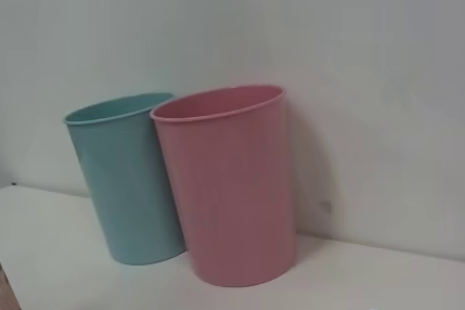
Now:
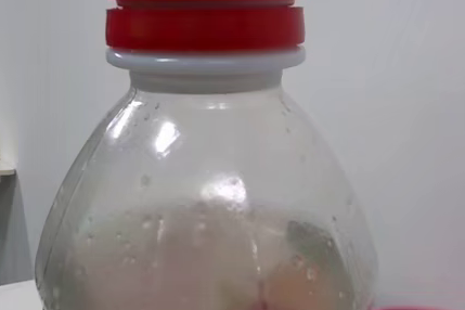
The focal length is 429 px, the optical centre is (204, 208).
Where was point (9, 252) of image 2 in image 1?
out of view
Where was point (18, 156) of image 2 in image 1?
out of view
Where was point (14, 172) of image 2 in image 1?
out of view
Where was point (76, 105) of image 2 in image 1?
out of view
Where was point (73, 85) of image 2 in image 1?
out of view
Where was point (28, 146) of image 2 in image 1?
out of view
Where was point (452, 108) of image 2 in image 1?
out of view
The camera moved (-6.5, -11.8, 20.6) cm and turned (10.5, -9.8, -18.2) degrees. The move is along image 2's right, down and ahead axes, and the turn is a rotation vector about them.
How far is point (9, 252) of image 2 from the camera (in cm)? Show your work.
Same point in image 1: out of view, so can't triangulate
Depth ≈ 181.8 cm
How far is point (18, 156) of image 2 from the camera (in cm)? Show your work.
Same point in image 1: out of view, so can't triangulate
Depth ≈ 154.8 cm
